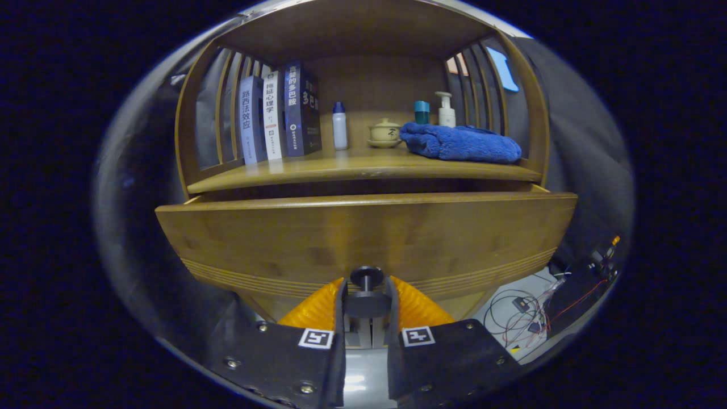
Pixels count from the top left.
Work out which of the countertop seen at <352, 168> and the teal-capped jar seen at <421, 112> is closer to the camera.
countertop

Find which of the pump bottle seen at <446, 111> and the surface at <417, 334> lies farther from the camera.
pump bottle seen at <446, 111>

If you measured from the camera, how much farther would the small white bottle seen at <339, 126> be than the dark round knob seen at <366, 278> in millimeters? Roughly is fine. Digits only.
246

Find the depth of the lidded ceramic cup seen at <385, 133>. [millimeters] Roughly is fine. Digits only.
379

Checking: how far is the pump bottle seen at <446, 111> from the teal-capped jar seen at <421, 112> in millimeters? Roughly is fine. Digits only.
71

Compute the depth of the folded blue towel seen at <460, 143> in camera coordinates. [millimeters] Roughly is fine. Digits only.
206

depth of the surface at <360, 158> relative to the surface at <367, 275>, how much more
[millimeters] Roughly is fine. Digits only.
102

